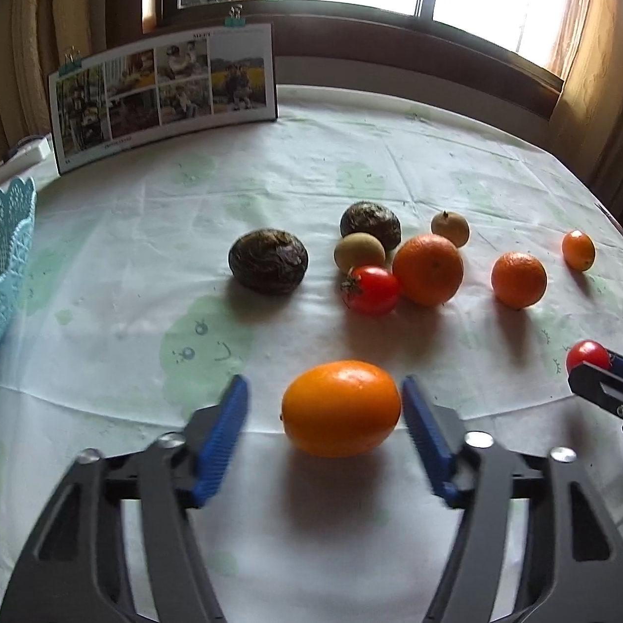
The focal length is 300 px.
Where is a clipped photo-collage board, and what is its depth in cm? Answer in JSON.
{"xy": [162, 96], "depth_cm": 25.9}
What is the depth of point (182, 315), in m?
0.146
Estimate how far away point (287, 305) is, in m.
0.157
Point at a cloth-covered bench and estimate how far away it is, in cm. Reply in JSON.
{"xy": [424, 144], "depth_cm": 33.0}
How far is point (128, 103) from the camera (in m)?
0.244
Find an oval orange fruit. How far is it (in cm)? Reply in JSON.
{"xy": [340, 408], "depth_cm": 9.3}
